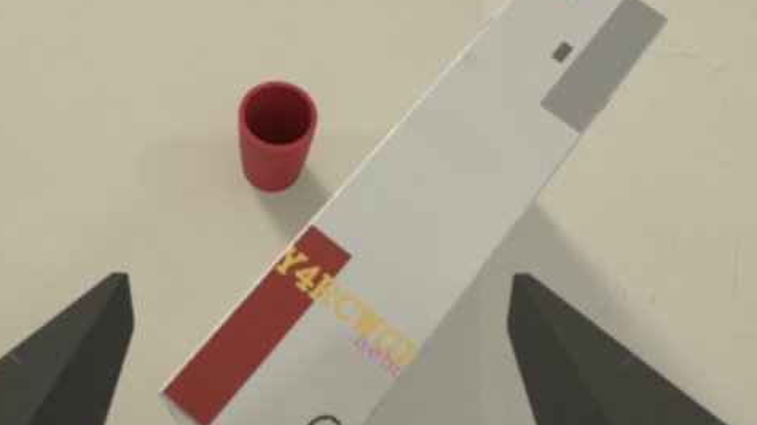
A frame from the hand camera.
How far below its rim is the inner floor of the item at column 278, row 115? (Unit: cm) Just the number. 4.2
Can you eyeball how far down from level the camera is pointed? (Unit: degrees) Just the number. 65
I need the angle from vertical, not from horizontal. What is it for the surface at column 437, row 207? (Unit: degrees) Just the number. 90
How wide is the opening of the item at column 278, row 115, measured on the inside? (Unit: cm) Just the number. 2.6
